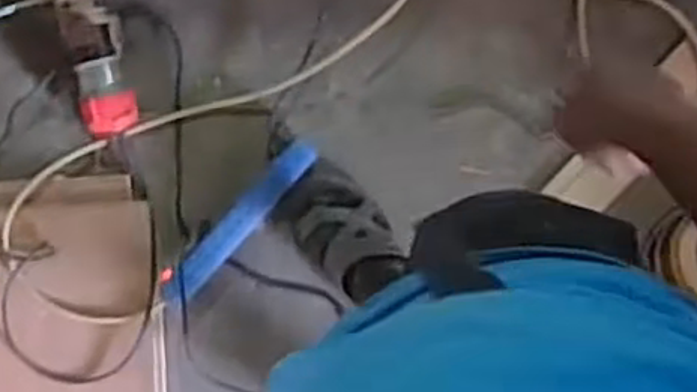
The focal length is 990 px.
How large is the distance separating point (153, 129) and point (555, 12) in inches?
23.59

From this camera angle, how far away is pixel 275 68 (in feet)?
4.748

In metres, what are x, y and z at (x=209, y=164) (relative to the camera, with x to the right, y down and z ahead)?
(-0.209, -0.047, 1.463)

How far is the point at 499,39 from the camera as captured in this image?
1409 millimetres

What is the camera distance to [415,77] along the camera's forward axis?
1395mm

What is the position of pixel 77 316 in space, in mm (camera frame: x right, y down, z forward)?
(-395, 175, 1398)

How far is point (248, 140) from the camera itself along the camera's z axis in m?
1.459

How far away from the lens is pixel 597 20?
1.476m

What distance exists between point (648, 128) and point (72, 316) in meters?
0.985

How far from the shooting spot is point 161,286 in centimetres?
142.4

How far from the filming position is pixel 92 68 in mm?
1399

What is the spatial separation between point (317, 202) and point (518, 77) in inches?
13.03

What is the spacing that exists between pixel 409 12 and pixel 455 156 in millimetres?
209

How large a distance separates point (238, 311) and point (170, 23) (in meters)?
0.440

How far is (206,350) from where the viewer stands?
142.0 cm

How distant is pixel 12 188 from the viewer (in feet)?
4.685

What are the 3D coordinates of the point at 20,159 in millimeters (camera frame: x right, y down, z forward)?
(-492, -54, 1436)

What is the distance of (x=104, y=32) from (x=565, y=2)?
65.3 centimetres
